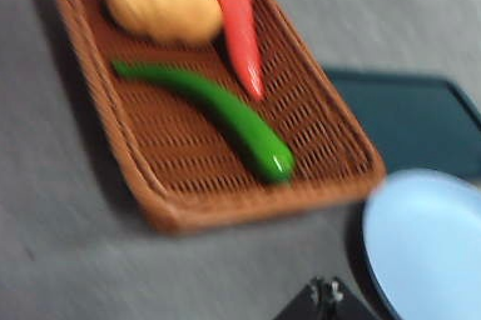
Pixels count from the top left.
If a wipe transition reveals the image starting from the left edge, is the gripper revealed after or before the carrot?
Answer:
After
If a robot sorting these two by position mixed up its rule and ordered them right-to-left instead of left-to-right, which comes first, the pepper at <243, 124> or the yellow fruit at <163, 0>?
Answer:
The pepper
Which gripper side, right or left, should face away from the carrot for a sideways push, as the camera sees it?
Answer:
Right
